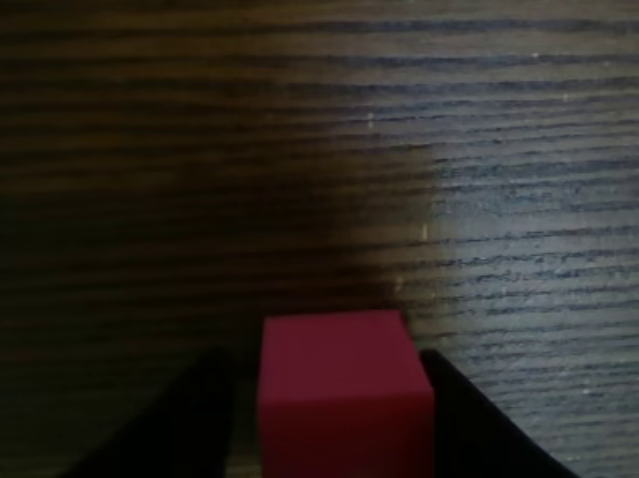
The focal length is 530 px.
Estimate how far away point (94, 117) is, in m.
0.091
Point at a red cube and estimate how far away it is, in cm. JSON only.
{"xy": [347, 402], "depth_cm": 7.5}
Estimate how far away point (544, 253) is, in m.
0.101
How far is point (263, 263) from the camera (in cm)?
9.8
